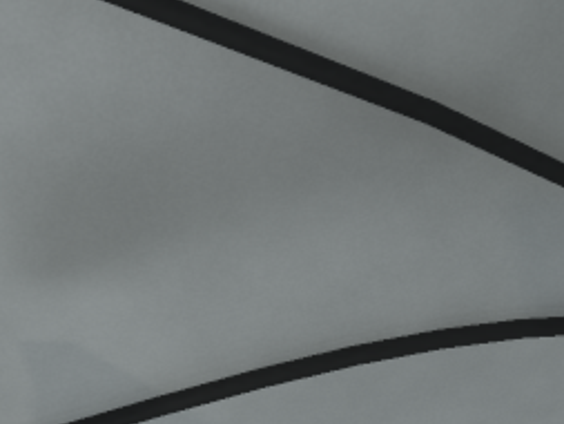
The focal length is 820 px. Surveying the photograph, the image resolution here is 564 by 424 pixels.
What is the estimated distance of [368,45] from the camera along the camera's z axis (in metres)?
0.136

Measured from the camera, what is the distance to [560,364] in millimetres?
210

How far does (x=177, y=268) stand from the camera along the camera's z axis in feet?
0.514

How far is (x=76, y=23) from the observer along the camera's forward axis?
11.9 centimetres

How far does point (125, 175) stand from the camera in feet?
0.457
